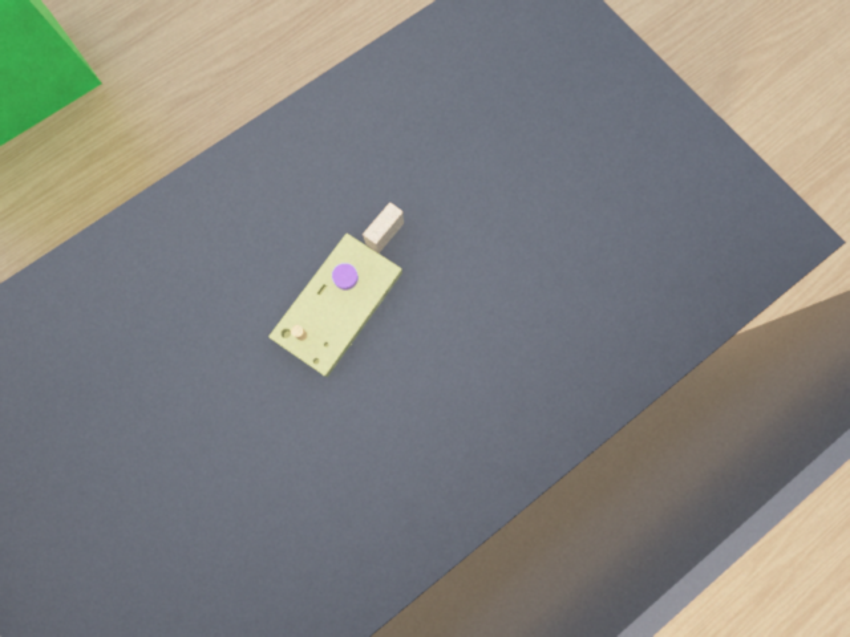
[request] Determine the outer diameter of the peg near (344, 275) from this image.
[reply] 4 centimeters.
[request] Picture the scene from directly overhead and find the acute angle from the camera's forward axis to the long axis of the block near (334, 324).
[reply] 36°.
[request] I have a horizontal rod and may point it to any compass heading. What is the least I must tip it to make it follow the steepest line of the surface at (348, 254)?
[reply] 0°.
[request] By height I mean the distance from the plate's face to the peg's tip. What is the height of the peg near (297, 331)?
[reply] 3 centimeters.
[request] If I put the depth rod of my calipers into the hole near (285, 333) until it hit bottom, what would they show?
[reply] 2 centimeters.
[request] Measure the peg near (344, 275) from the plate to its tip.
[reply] 2 centimeters.
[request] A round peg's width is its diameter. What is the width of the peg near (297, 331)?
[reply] 2 centimeters.
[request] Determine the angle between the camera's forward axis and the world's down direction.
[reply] 13°.
